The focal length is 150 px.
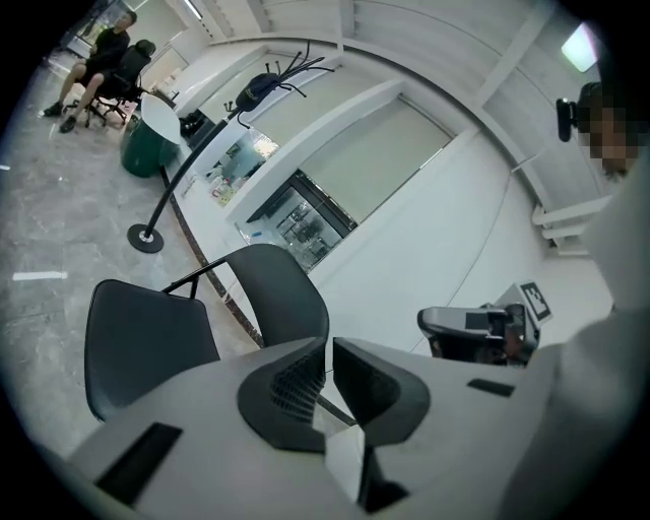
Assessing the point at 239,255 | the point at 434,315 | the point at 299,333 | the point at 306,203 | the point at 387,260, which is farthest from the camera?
the point at 306,203

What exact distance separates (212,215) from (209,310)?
0.768 m

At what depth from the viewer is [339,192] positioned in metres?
1.159

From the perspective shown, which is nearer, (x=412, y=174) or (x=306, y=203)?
(x=412, y=174)

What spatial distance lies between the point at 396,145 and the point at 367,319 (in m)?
1.442

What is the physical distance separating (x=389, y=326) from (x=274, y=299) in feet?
2.715

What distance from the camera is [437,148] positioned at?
1038mm

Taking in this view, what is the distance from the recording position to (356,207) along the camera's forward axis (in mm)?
1139

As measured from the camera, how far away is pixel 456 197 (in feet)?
2.870

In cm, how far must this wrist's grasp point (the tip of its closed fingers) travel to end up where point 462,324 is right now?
13.1

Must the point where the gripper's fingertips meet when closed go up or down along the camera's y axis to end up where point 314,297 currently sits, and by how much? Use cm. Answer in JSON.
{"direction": "down", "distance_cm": 4.7}

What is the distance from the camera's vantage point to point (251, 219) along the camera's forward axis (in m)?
1.321

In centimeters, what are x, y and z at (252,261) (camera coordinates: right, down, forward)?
(-24.6, 0.3, 48.0)

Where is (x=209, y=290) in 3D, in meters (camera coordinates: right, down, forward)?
(-0.917, 0.238, 1.024)

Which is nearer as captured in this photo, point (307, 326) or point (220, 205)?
point (307, 326)

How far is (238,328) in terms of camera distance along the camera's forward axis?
1007mm

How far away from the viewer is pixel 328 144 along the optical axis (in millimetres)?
1177

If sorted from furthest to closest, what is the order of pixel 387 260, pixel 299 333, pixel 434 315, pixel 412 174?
pixel 412 174 → pixel 387 260 → pixel 299 333 → pixel 434 315

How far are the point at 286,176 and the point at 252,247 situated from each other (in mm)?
988

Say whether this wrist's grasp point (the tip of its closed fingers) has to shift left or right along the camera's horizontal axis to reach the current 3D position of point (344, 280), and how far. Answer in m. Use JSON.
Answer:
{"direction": "right", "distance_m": 0.108}

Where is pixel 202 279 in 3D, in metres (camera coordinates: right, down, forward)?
(-0.991, 0.153, 1.030)

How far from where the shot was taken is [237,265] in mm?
471

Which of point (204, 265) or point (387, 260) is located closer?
point (387, 260)

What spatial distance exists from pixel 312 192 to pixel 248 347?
4.411 feet

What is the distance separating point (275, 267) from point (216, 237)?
98.2 cm

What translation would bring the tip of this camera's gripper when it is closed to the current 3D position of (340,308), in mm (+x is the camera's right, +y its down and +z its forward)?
(83, 258, 867)

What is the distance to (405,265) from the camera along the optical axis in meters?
0.925
